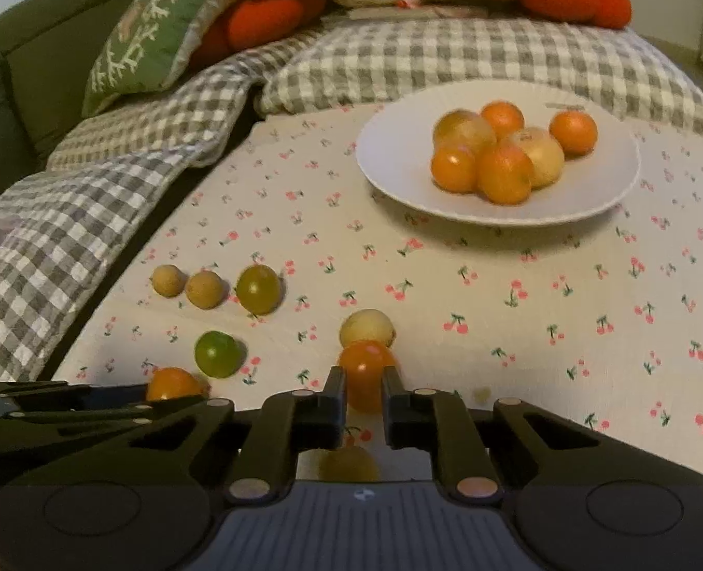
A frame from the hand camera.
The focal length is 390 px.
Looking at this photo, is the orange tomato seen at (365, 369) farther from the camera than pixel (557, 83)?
No

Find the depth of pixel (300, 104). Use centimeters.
41.8 cm

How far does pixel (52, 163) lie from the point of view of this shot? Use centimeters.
56.7 cm

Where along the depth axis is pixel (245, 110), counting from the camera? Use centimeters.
43.5 cm

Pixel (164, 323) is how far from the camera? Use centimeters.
25.8 cm

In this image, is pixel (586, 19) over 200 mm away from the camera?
Yes

